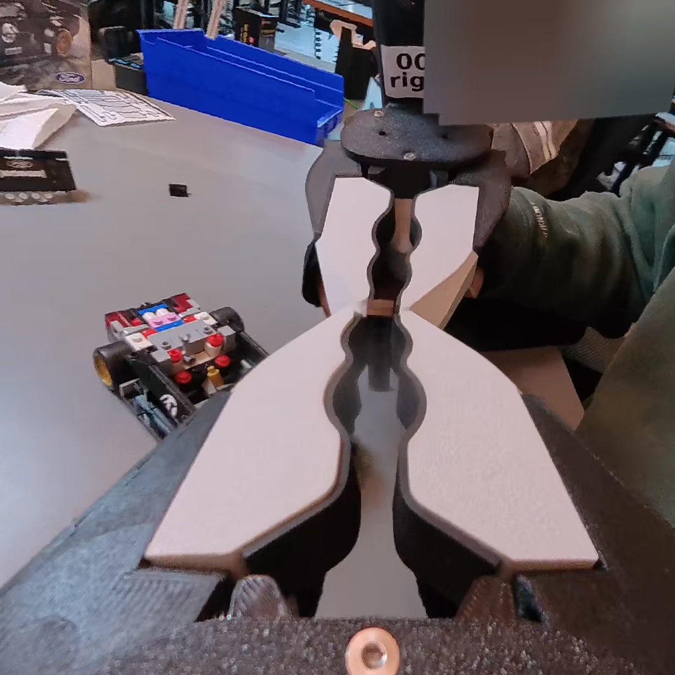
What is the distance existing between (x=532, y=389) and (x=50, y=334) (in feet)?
1.040

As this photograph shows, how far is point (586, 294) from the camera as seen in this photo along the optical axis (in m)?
0.331

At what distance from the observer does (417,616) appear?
0.187 m

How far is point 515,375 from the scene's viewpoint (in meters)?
0.333

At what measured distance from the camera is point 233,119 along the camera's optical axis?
0.755m

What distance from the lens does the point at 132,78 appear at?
75.7 centimetres

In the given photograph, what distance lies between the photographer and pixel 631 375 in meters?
0.251

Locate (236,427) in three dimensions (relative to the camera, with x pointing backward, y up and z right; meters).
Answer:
(-0.086, -0.017, -0.018)

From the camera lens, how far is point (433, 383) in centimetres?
9.5

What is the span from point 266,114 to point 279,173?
0.811 ft

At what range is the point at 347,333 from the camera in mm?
115

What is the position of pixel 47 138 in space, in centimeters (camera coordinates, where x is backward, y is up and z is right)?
(-48.1, 19.5, -28.2)

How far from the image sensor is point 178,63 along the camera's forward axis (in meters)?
0.722

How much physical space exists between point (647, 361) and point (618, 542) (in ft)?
0.752

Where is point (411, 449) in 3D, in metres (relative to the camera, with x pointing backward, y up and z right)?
(-0.079, -0.020, 0.014)
